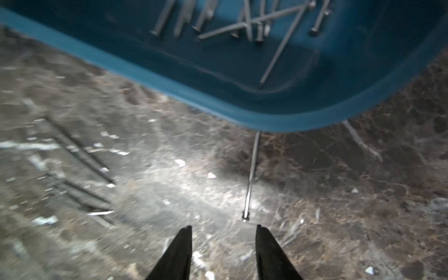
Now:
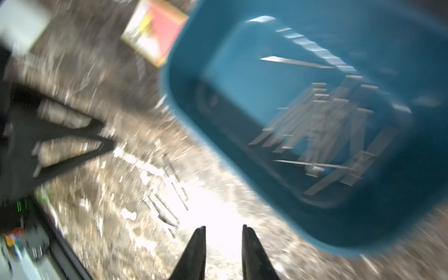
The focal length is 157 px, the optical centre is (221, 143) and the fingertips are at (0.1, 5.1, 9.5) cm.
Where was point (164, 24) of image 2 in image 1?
out of view
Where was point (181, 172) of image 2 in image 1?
[81, 133]
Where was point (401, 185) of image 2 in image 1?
out of view
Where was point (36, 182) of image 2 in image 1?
out of view
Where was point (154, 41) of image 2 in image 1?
out of view
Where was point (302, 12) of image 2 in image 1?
out of view
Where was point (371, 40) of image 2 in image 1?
out of view
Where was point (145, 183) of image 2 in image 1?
[41, 168]
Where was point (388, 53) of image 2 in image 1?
out of view
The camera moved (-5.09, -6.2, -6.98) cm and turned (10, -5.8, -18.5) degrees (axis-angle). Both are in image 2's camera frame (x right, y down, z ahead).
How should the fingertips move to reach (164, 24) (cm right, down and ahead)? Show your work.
Same point in image 1: out of view, so can't triangulate
Depth by eye ≈ 22.4 cm
Right of the camera ≈ -8.2 cm
Down from the camera ≈ -15.8 cm
Offset = (right, down, depth) − fingertips = (-8.2, -15.8, 22.4) − (0.1, 5.1, 9.5) = (-8.3, -20.9, 12.9) cm
Is that point where the fingertips would close? no
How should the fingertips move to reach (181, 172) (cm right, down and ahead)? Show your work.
Same point in image 1: (81, 133)
Lens distortion: small
With the camera's turn undone = (81, 133) rotated by (-10, 5.8, 18.5) degrees = (114, 122)
Parallax in x = 114 − 181 = -67 px
Pixels from centre = 114 − 221 = -107 px
Depth = (focal length × move right − pixels from centre × move ahead) ÷ parallax = (157 × (-5.09) − (-107) × (-6.98)) ÷ (-67) = (-799.13 − 746.86) ÷ (-67) = -1545.99 ÷ (-67) = 23.1 cm
Right of the camera ≈ -5.9 cm
Down from the camera ≈ 4.0 cm
Offset = (right, down, depth) − fingertips = (-5.9, 4.0, 23.1) − (0.1, 5.1, 9.5) = (-6.0, -1.1, 13.6) cm
Is that point where the fingertips would close? no
